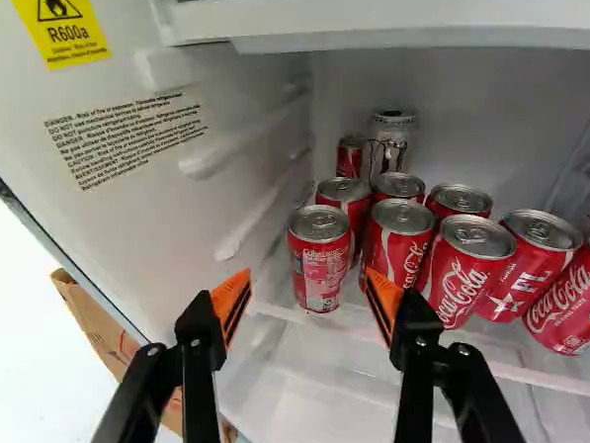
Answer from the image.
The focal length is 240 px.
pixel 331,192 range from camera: 24 cm
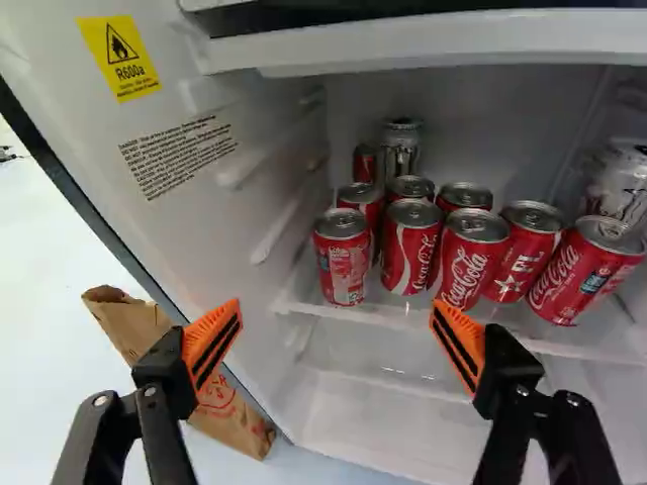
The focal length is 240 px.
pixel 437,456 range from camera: 47 cm
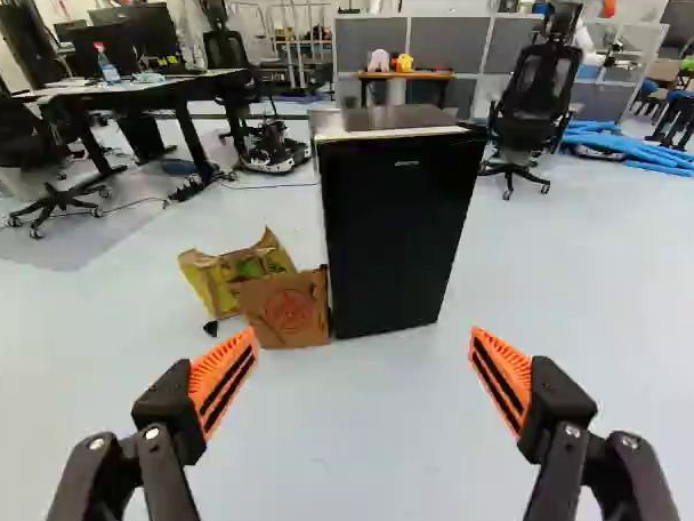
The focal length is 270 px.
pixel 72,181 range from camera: 268 cm
